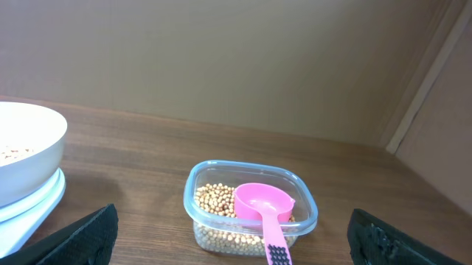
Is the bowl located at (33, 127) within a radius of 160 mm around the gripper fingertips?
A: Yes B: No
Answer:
B
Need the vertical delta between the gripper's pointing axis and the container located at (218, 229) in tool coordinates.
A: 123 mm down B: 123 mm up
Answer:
A
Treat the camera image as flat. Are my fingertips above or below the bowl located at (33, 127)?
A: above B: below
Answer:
B
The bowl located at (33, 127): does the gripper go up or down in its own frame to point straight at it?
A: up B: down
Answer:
B
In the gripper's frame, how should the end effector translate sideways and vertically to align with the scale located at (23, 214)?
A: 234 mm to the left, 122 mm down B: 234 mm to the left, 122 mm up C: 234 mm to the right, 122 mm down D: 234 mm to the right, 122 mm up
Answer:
A
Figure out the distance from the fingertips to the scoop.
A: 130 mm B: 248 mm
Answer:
B
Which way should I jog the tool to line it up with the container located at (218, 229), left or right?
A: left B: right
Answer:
A
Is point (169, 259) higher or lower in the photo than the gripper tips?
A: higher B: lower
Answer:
B
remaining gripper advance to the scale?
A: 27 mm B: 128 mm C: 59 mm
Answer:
B
